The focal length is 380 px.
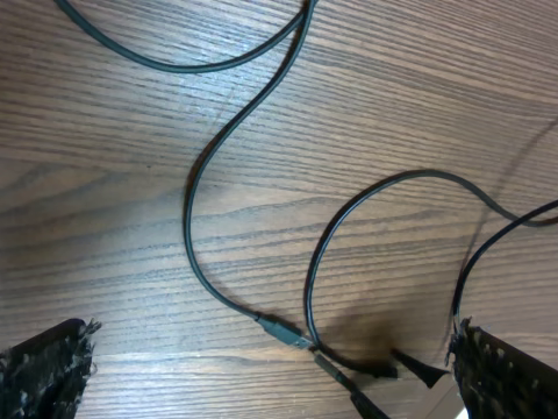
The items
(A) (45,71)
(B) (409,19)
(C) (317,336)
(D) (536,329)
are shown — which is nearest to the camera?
(A) (45,71)

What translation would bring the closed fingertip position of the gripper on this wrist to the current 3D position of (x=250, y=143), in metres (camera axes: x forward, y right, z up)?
(0.133, -0.016, 0.074)

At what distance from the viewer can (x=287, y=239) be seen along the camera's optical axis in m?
0.258

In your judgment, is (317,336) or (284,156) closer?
(284,156)

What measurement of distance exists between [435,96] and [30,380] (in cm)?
27.0

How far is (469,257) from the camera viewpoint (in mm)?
326

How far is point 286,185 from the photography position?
245 millimetres

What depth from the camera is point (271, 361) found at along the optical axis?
0.287 m

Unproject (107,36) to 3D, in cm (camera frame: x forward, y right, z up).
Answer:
(18.4, -8.4, 8.5)

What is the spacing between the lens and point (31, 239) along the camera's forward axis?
0.203m

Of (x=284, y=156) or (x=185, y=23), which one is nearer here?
(x=185, y=23)

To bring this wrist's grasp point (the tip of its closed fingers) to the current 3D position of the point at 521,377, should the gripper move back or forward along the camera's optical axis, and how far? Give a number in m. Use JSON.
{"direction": "back", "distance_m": 0.024}

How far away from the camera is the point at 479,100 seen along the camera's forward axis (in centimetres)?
27.6

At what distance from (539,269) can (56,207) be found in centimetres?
41.3

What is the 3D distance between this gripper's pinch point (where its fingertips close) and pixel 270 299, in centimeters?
17.6

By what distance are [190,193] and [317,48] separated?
11.5cm

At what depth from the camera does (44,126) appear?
189mm

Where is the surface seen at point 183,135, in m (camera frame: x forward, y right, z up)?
(0.213, -0.054, 0.042)

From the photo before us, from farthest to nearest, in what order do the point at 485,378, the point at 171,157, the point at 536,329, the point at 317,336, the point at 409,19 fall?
the point at 536,329, the point at 317,336, the point at 409,19, the point at 171,157, the point at 485,378

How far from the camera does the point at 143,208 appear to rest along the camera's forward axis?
0.717 ft

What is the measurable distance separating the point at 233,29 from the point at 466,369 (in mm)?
191

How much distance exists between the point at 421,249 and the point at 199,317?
18.0 cm

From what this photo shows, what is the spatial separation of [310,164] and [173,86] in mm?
96

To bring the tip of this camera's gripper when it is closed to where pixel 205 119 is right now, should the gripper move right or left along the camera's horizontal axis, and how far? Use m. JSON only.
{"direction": "left", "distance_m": 0.041}

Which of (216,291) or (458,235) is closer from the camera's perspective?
(216,291)

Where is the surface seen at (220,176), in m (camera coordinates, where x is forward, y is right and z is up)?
(0.228, -0.035, 0.020)

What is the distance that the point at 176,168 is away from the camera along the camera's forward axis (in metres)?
0.218
